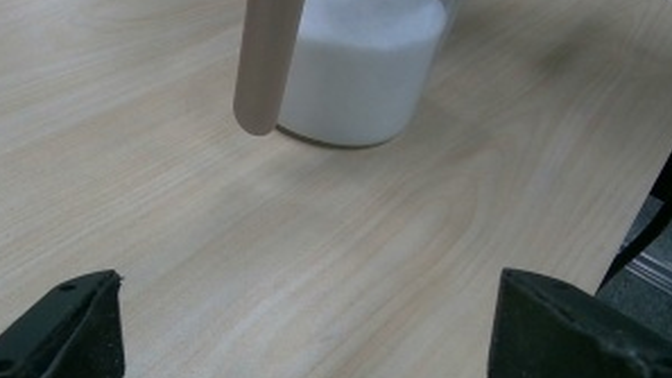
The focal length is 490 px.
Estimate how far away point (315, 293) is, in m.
0.163
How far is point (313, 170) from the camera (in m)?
0.201
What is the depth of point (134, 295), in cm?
15.2
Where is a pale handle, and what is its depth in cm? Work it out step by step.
Location: (263, 37)
Endpoints: (240, 53), (289, 64)
Span in pixels = √((289 - 240)² + (64 - 53)²) = 50 px
Actual span ≈ 1.6 cm
Depth = focal length × actual span / span in pixels = 490 × 1.6 / 50 = 15.7 cm
